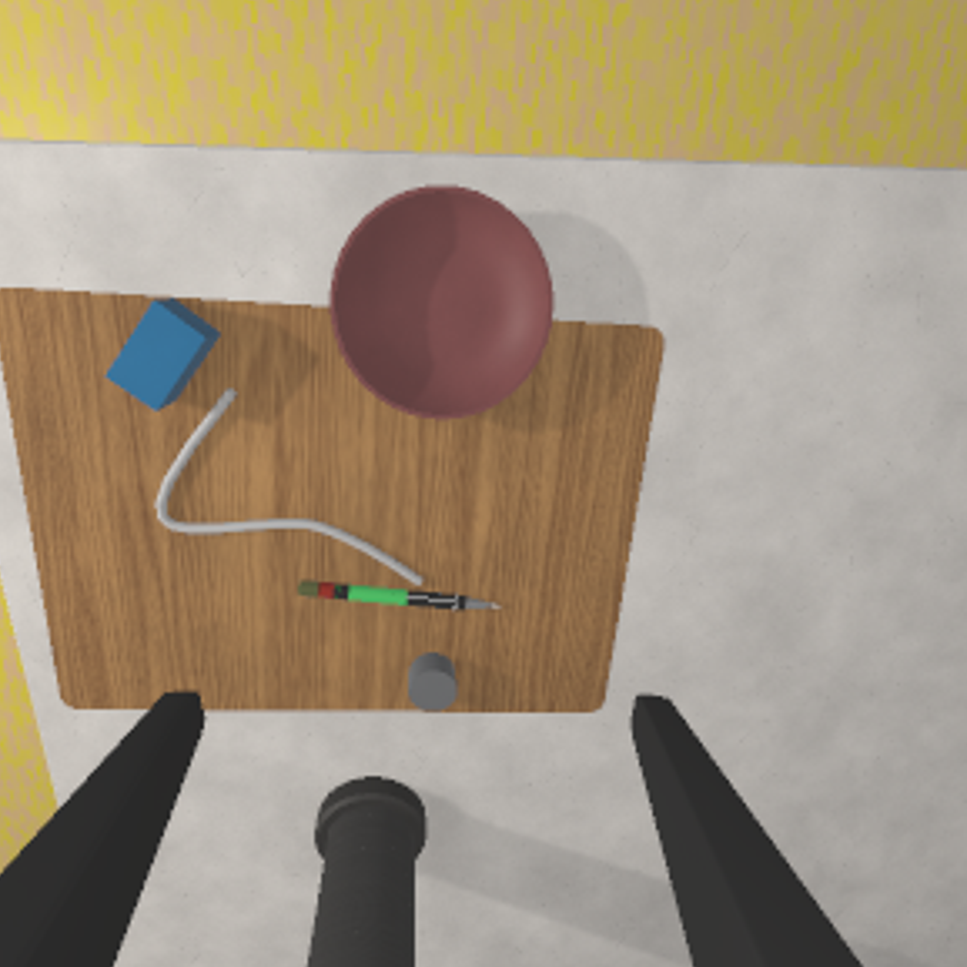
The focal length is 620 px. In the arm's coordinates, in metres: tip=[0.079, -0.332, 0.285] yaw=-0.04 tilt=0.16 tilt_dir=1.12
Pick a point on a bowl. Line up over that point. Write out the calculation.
Bowl: at (440, 302)
Spot straight below the gripper: (413, 389)
Offset right in the image ≈ 0.017 m
Offset up in the image ≈ 0.051 m
Image right, in the arm's axes = (cos(yaw), sin(yaw)) = (cos(-0.04), sin(-0.04)) = (0.999, -0.040)
Image up, in the arm's axes = (-sin(yaw), cos(yaw)) = (0.040, 0.999)
Move = offset right * image right + offset up * image up = 0.017 * (0.999, -0.040) + 0.051 * (0.040, 0.999) = (0.019, 0.050) m
New position = tip + move = (0.079, -0.332) + (0.019, 0.050) = (0.098, -0.282) m
Distance to move = sqrt(0.019^2 + 0.050^2) = 0.053 m
Already lined up (within 0.02 m)? 0.053 >= 0.02, so no
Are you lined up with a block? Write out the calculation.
Block: at (162, 353)
Spot straight below the gripper: (413, 389)
Offset right in the image ≈ -0.143 m
Offset up in the image ≈ 0.023 m
Image right, in the arm's axes = (cos(yaw), sin(yaw)) = (cos(-0.04), sin(-0.04)) = (0.999, -0.040)
Image up, in the arm's axes = (-sin(yaw), cos(yaw)) = (0.040, 0.999)
Move = offset right * image right + offset up * image up = -0.143 * (0.999, -0.040) + 0.023 * (0.040, 0.999) = (-0.142, 0.029) m
New position = tip + move = (0.079, -0.332) + (-0.142, 0.029) = (-0.063, -0.303) m
Distance to move = sqrt((-0.142)^2 + 0.029^2) = 0.145 m
Lined up (within 0.02 m)? 0.145 >= 0.02, so no
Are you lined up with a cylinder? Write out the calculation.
Cylinder: at (433, 680)
Spot straight below the gripper: (413, 389)
Offset right in the image ≈ 0.012 m
Offset up in the image ≈ -0.209 m
Image right, in the arm's axes = (cos(yaw), sin(yaw)) = (cos(-0.04), sin(-0.04)) = (0.999, -0.040)
Image up, in the arm's axes = (-sin(yaw), cos(yaw)) = (0.040, 0.999)
Move = offset right * image right + offset up * image up = 0.012 * (0.999, -0.040) + (-0.209) * (0.040, 0.999) = (0.004, -0.209) m
New position = tip + move = (0.079, -0.332) + (0.004, -0.209) = (0.083, -0.541) m
Distance to move = sqrt(0.004^2 + (-0.209)^2) = 0.209 m
Lined up (within 0.02 m)? 0.209 >= 0.02, so no
